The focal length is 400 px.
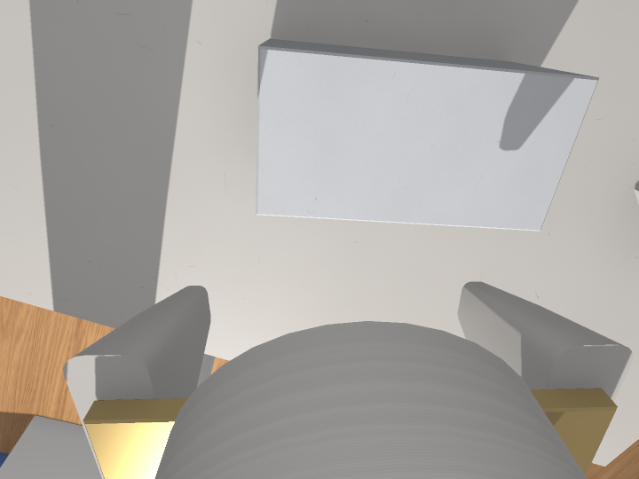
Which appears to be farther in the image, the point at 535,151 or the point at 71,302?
the point at 71,302

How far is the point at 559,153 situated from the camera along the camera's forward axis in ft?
0.480

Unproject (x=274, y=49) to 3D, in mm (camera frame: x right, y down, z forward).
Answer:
(-14, -59, 126)

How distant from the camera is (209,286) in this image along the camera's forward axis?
0.799ft

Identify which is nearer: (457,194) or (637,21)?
(457,194)

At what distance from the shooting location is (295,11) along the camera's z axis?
0.178m

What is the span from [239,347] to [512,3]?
0.241 meters

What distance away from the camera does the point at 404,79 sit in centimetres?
13.2

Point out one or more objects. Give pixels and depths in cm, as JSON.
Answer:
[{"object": "box", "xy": [412, 136], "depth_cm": 14.1}]

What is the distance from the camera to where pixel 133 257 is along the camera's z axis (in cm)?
23.2

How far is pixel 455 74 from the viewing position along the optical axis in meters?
0.132

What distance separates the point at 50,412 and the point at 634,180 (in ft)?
5.059

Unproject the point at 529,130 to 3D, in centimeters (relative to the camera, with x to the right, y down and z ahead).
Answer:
(7.4, -3.8, 14.2)

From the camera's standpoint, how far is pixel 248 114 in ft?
0.648

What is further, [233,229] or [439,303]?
[439,303]

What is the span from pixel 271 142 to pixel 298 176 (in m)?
0.015

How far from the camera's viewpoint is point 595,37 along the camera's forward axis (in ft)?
0.621

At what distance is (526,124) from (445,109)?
0.030m
